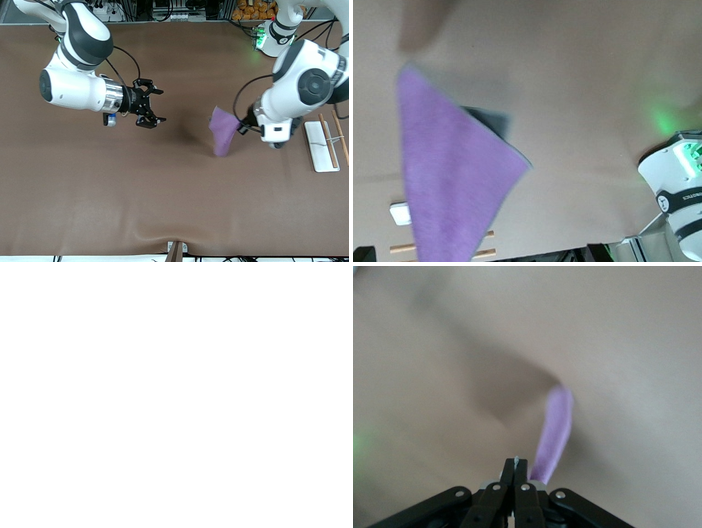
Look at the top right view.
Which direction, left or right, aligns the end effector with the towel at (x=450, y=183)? left
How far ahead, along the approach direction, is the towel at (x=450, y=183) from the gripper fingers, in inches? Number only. 8.7
